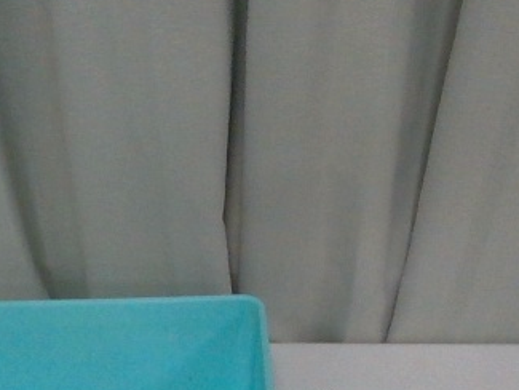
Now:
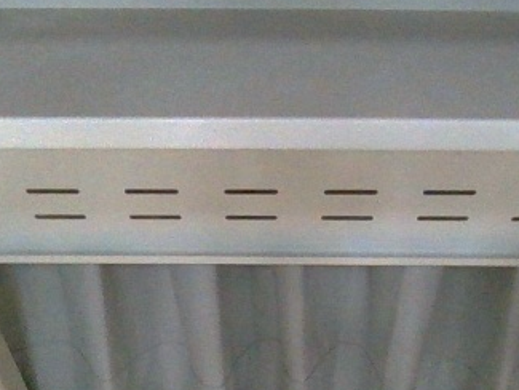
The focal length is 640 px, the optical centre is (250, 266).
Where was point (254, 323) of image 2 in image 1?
hidden
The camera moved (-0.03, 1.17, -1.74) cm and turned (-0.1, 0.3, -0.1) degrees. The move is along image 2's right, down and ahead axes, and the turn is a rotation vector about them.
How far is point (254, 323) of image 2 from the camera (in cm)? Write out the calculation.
Match in image 1: hidden, so can't triangulate
Estimated depth ≈ 73.2 cm
